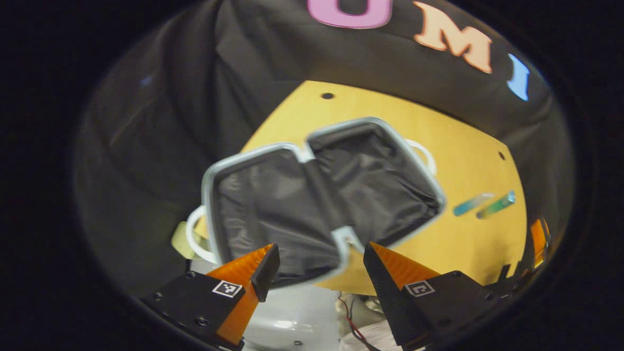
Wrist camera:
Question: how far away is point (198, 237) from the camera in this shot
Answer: That's 693 millimetres.

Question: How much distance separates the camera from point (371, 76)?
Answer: Somewhere near 520 millimetres.

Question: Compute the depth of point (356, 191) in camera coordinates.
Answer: I'd estimate 353 millimetres.

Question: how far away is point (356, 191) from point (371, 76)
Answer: They're about 524 millimetres apart.

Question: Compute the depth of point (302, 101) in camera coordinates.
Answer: Depth: 571 millimetres.

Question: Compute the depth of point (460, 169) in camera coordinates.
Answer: It's 378 millimetres away.

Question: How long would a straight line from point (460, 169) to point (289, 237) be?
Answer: It's about 535 millimetres.

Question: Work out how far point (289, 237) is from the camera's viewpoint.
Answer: The camera is 261 millimetres from point (289, 237).

